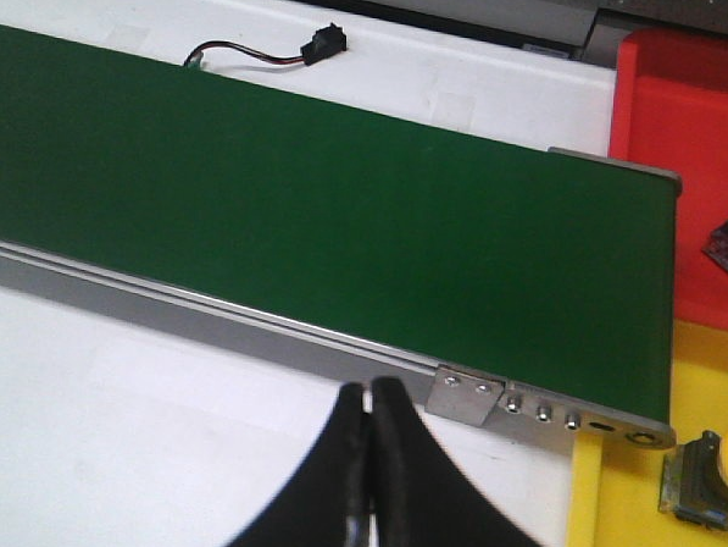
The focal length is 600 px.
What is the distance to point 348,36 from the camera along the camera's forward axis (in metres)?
0.510

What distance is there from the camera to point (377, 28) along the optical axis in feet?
1.693

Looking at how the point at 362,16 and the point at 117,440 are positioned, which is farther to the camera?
the point at 362,16

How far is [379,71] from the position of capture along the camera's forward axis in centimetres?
49.0

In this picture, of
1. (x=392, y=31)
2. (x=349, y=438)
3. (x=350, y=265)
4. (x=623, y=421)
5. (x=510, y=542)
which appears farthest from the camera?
(x=392, y=31)

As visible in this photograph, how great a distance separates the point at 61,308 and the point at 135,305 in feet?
0.150

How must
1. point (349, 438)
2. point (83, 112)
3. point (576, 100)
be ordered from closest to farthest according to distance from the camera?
point (349, 438) < point (83, 112) < point (576, 100)

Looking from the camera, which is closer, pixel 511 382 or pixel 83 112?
pixel 511 382

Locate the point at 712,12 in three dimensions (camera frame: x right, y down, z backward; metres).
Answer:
(0.248, -0.185, -0.427)

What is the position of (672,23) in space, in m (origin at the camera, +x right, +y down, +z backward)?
(0.235, -0.190, -0.458)

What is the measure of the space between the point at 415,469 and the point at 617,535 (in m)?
0.293

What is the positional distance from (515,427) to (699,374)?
11.9 centimetres

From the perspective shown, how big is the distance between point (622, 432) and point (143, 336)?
0.275m

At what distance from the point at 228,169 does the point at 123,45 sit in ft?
0.757

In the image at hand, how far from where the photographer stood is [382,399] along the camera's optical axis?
10.2 centimetres

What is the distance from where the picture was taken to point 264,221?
0.333m

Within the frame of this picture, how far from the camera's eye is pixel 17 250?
321mm

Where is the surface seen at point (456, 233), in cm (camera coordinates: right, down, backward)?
(5.1, -2.2, -33.2)

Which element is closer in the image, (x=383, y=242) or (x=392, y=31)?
(x=383, y=242)

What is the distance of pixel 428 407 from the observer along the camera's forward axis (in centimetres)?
34.3

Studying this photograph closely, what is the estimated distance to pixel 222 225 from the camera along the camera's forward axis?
330 millimetres

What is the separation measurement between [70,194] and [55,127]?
0.054 meters

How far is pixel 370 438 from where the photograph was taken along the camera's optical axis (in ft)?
0.298
